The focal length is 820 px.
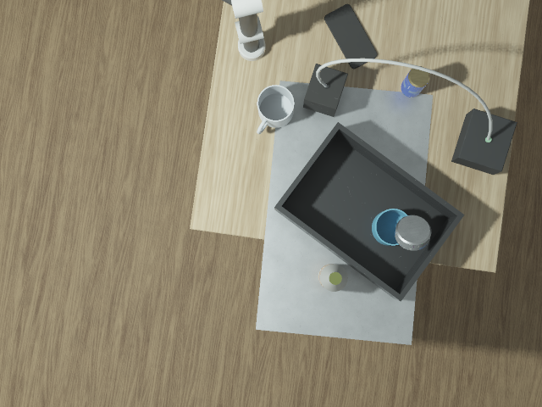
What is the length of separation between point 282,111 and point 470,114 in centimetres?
47.5

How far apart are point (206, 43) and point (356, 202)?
1.089 m

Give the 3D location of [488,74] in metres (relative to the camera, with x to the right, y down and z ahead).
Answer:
(0.563, -0.335, 2.137)

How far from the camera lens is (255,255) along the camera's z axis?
2882 mm

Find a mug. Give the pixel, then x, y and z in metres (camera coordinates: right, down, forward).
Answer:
(274,107), at (0.010, -0.249, 2.134)

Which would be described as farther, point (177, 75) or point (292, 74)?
point (177, 75)

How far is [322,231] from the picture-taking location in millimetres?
2113

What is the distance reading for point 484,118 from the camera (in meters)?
2.035

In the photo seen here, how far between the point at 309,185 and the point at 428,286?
0.932 metres

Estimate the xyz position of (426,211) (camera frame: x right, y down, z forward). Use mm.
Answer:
(398, 21, 2112)

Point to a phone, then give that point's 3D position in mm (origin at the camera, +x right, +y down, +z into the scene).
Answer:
(350, 35), at (206, -436, 2141)

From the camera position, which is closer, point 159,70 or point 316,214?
point 316,214

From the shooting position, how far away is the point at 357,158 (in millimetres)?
2123

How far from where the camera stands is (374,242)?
2.109 meters

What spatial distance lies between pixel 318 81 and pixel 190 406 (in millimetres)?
1355

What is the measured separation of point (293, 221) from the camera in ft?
6.593

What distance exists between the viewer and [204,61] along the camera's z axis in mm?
2929

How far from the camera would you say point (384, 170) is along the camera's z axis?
6.875 ft
